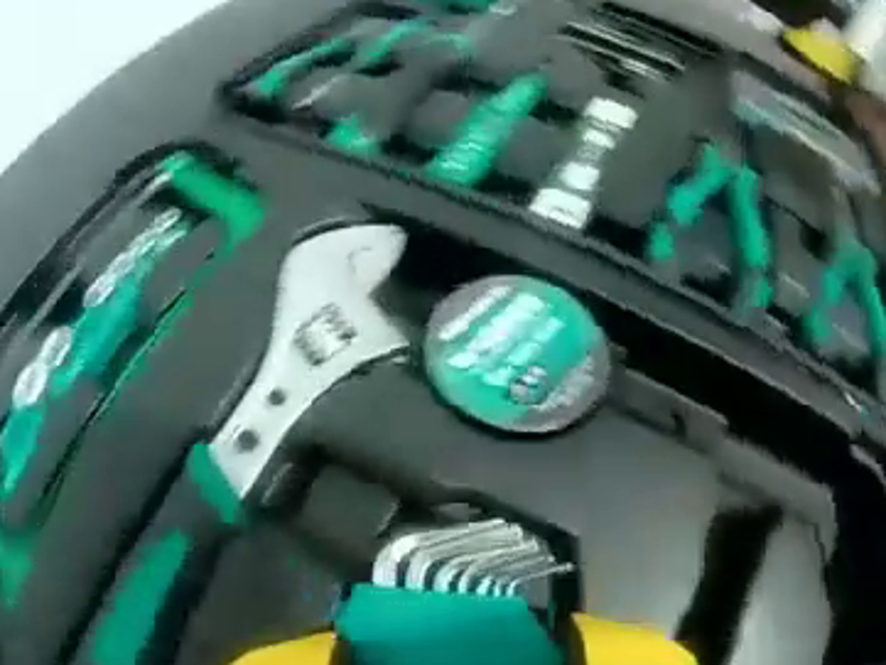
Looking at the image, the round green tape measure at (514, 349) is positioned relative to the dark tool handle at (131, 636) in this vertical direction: up.
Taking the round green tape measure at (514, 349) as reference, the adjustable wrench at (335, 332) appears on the left side in the photo.
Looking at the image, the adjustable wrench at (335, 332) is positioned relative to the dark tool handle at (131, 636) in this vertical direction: up.
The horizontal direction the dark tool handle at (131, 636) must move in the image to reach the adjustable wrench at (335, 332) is right.
